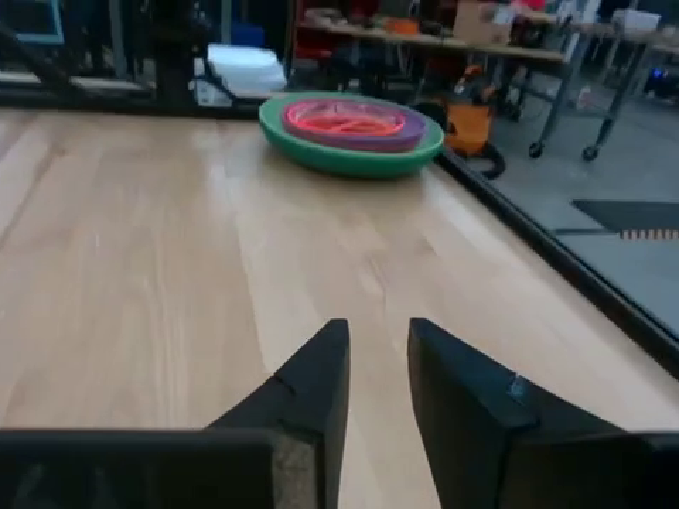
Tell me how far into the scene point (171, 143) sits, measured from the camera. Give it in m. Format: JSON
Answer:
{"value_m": 0.581}
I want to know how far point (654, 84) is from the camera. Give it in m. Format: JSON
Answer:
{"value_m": 6.062}
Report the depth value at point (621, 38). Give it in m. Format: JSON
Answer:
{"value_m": 3.276}
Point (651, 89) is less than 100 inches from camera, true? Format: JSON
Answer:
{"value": false}
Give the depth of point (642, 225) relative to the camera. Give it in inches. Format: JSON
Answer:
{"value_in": 108.5}
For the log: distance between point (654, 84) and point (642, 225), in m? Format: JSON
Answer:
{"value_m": 4.557}
